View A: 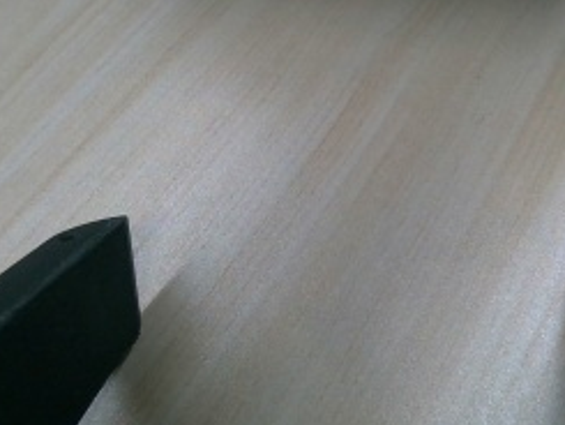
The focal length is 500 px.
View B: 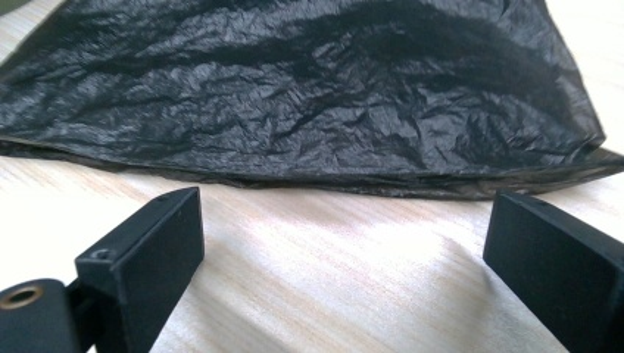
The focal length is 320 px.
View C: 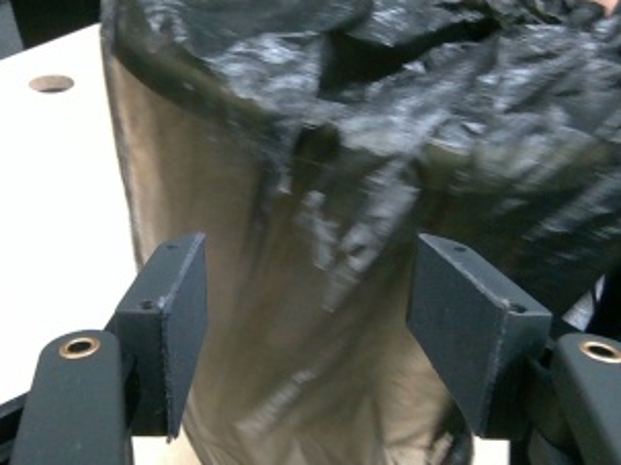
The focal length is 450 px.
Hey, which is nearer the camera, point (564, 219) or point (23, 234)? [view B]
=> point (564, 219)
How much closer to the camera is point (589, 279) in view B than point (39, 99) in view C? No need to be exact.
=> 39 cm
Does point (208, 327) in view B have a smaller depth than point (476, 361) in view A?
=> no
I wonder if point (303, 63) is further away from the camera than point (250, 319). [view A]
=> yes
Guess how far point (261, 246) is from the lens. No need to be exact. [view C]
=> 14 cm
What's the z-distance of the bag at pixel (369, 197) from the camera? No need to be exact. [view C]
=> 12 cm
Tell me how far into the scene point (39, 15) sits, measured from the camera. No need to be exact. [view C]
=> 141 cm
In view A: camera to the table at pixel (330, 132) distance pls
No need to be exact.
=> 12 cm
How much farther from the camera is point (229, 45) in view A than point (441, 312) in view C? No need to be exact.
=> 4 cm
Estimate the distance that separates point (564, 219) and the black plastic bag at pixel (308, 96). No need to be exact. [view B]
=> 9 cm
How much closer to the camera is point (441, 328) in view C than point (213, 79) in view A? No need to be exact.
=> 4 cm
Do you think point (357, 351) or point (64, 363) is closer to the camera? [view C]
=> point (64, 363)
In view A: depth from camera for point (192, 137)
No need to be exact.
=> 12 cm
